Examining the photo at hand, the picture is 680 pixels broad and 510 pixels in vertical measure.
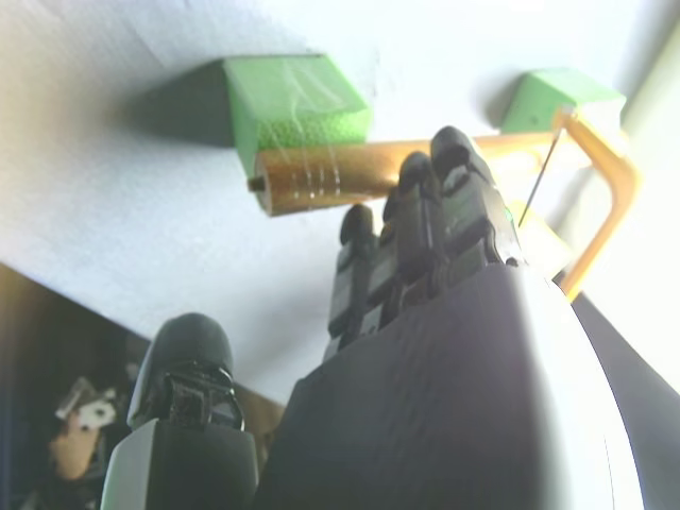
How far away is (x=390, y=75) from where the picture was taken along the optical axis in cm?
24.3

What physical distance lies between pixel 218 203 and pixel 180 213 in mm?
27

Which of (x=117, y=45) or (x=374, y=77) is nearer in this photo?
(x=117, y=45)

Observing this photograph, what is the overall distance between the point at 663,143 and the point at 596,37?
195 millimetres

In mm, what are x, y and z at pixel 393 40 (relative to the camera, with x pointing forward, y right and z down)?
(225, 19, -149)

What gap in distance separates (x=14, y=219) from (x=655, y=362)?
0.763m

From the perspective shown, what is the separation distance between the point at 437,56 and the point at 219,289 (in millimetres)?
270

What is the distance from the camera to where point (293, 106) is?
0.548 ft

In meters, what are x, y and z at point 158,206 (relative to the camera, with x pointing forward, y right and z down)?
(0.239, -0.140, -0.044)

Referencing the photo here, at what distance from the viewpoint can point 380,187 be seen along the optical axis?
0.182 metres

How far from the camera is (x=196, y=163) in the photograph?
22.7 centimetres

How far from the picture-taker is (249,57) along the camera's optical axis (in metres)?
0.191

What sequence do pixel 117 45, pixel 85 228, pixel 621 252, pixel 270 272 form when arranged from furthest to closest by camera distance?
pixel 621 252 > pixel 270 272 > pixel 85 228 > pixel 117 45

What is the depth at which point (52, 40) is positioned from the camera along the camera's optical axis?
0.151 metres

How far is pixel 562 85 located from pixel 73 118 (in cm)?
33.1

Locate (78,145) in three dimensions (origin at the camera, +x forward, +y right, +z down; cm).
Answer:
(18.7, -15.5, -6.9)

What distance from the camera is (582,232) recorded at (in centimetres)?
57.6

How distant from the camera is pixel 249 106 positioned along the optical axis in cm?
16.3

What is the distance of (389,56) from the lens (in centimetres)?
23.1

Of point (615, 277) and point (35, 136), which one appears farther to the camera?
point (615, 277)

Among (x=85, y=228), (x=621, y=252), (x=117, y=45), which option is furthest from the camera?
(x=621, y=252)

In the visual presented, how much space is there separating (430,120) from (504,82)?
0.236 ft

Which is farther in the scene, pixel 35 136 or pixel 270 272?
pixel 270 272
